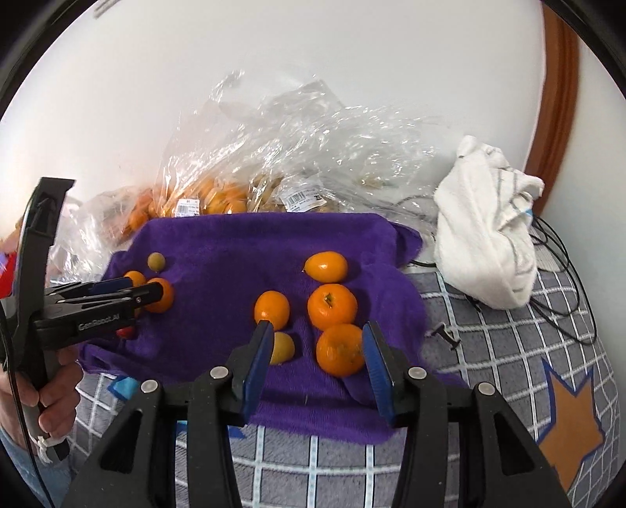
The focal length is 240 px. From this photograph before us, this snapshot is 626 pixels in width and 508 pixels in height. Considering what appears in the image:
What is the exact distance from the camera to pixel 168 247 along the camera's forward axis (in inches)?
11.36

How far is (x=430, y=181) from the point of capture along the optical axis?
0.31 m

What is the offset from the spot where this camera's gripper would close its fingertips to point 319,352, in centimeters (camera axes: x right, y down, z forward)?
(0.0, 2.8, 4.4)

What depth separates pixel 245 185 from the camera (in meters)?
0.34

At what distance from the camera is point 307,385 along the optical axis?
0.18 m

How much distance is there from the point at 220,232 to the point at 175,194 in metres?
0.14

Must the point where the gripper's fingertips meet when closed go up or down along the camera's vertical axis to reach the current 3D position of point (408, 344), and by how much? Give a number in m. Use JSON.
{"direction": "down", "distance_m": 0.024}

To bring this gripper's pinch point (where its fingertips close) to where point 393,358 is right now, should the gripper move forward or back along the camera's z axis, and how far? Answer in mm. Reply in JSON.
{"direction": "back", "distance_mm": 45}

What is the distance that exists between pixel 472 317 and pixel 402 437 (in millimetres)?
135

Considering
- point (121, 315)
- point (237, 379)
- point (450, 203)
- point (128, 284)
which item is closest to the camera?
point (237, 379)

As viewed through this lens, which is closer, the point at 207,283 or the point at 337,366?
the point at 337,366

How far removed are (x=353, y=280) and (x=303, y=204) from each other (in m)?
0.12

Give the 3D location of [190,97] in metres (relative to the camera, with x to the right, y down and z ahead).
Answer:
(-0.210, -0.279, 0.284)

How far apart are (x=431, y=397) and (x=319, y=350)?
118 millimetres

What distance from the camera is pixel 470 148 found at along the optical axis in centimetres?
30.9

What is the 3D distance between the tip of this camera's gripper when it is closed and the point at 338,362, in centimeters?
5.0

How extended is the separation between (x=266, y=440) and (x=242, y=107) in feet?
1.33

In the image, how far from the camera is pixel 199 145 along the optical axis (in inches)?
12.20

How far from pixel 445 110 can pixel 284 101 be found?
0.26 meters

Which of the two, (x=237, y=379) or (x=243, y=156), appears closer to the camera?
(x=237, y=379)

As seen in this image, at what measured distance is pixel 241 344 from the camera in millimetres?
205

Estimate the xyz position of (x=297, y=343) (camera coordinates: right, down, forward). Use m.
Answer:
(-0.017, 0.067, 0.203)

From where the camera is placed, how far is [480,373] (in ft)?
0.54

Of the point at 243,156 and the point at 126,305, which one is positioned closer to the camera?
the point at 126,305

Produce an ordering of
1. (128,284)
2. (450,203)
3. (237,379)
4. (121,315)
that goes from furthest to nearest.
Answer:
(450,203), (128,284), (121,315), (237,379)

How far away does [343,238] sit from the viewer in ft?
0.88

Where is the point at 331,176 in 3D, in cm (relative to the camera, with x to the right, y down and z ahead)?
(1.8, -11.8, 30.2)
